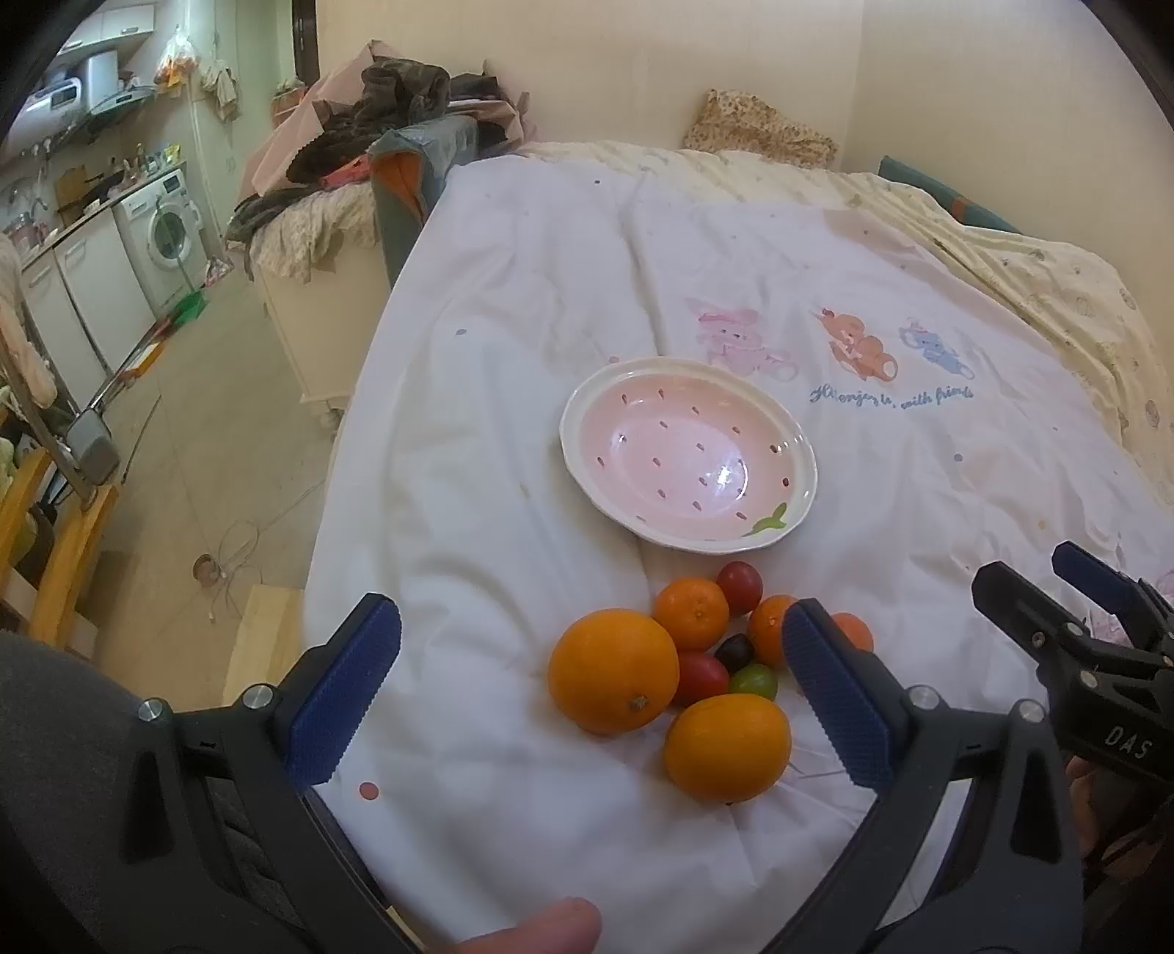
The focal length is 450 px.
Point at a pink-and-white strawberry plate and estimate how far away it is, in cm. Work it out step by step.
Position in the image: (679, 448)
Opposite edges: (561, 419), (815, 492)
Size in pixels = sqrt((815 - 561)^2 + (492 - 419)^2) = 264 px
Physical size: about 19.8 cm
Distance from the camera = focal length * physical size / size in pixels = 450 * 19.8 / 264 = 33.8 cm
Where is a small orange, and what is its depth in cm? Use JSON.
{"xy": [613, 671], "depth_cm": 18.7}
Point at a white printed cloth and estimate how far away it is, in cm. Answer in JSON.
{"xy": [960, 452], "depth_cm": 35.6}
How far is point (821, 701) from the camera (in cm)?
7.9
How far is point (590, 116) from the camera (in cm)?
122.8
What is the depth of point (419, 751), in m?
0.18
